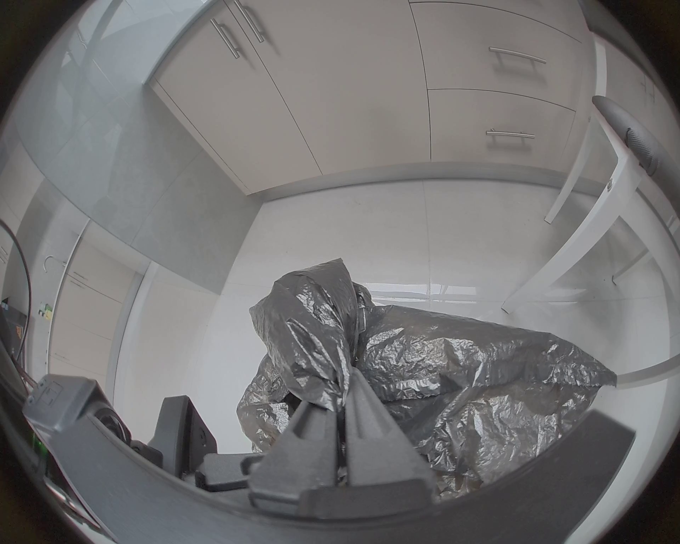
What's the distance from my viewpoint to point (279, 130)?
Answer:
Point (279, 130) sits about 47.4cm away.
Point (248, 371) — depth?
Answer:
It's about 49.5cm away.
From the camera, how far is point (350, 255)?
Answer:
56.2cm or so.
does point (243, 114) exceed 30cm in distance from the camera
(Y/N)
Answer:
Y
